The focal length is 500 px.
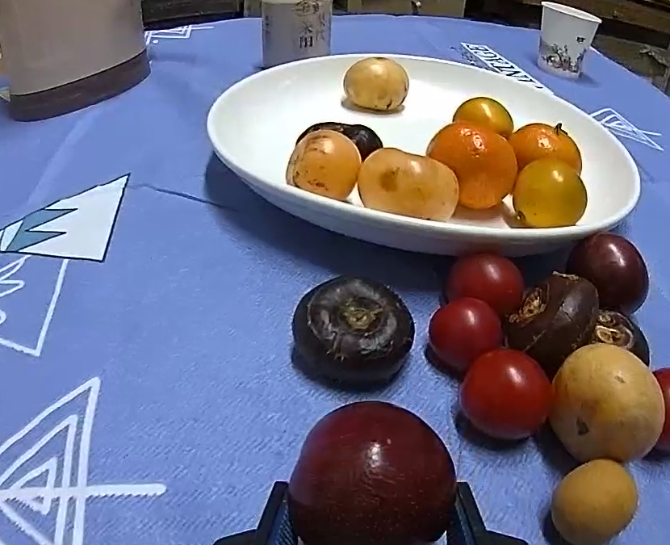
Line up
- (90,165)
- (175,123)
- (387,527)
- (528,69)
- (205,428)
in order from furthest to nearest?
(528,69) > (175,123) > (90,165) > (205,428) > (387,527)

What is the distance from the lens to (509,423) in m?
0.14

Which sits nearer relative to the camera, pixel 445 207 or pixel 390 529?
pixel 390 529

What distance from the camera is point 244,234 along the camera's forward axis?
24.5 centimetres

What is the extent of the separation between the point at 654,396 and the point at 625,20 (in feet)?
5.37

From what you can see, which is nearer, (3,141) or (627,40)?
(3,141)

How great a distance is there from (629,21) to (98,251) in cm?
166.7

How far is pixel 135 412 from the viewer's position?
0.542ft

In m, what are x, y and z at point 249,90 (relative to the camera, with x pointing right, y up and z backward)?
(-0.058, 0.125, -0.318)

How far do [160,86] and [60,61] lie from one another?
0.10 meters

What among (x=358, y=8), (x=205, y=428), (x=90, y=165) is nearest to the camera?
(x=205, y=428)

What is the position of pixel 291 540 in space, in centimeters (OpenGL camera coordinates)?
(-1.1, -6.2, -10.4)

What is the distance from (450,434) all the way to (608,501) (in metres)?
0.06

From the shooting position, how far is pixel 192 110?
0.38 m

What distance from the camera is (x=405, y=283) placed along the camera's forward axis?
0.22 m

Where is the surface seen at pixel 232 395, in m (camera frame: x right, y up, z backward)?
(-0.037, -0.043, -0.172)

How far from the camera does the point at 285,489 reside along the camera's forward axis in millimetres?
107

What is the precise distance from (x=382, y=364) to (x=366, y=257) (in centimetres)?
7.5

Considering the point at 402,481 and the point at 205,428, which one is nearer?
the point at 402,481

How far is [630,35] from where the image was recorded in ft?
4.30

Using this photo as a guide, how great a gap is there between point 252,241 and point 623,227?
21.9 cm

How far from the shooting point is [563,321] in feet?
0.52

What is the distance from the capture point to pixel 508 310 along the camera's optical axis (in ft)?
0.60
